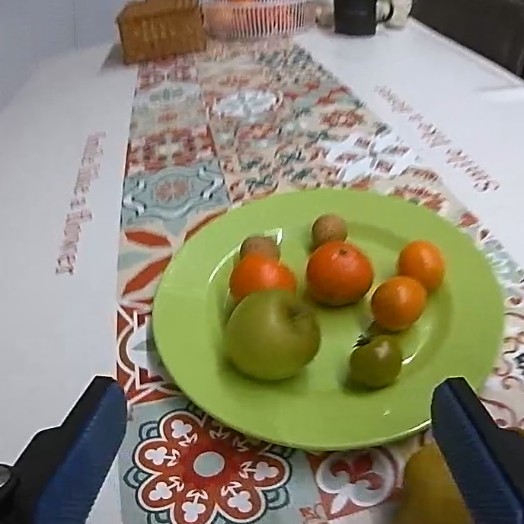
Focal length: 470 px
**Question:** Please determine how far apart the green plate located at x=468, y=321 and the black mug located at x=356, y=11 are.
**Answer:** 729 millimetres

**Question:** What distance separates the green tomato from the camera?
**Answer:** 236 millimetres

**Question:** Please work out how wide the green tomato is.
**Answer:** 29 millimetres

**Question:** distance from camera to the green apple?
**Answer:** 230 millimetres

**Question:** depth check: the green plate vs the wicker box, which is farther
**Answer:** the wicker box

